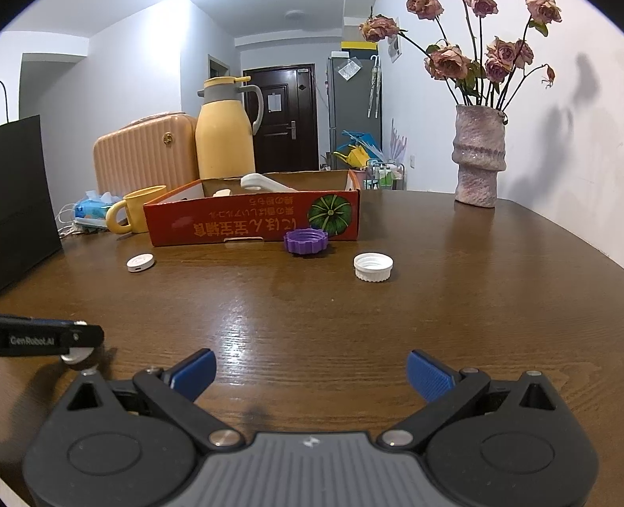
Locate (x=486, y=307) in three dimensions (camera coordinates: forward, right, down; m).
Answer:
(0.244, 0.169, 0.048)

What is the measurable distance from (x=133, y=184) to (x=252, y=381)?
675mm

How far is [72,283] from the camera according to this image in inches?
12.85

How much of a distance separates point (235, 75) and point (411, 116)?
3429 millimetres

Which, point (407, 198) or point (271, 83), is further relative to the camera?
point (271, 83)

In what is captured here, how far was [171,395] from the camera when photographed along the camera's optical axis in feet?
0.220

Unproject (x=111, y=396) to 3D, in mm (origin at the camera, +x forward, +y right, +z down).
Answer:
(60, -55, 37)

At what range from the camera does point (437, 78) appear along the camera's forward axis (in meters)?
0.594

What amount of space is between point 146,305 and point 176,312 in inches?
1.80

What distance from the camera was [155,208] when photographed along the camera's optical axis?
40.0 centimetres

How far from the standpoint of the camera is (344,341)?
0.213 metres

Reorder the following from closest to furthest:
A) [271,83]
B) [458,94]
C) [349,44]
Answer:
[458,94], [349,44], [271,83]

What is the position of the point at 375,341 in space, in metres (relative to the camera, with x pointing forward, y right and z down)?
(0.212, 0.048, 0.066)

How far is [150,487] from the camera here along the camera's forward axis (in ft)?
0.108

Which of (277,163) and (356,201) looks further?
(277,163)

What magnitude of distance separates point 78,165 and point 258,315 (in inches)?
152.56

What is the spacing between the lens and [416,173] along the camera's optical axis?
1.827 m

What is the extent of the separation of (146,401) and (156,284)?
0.278 metres

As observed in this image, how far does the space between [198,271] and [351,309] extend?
192 millimetres

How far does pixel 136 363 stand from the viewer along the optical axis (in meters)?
0.190

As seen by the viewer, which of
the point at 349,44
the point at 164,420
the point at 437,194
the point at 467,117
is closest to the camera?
the point at 164,420

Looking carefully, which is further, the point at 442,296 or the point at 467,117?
the point at 467,117

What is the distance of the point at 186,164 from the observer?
2.075ft
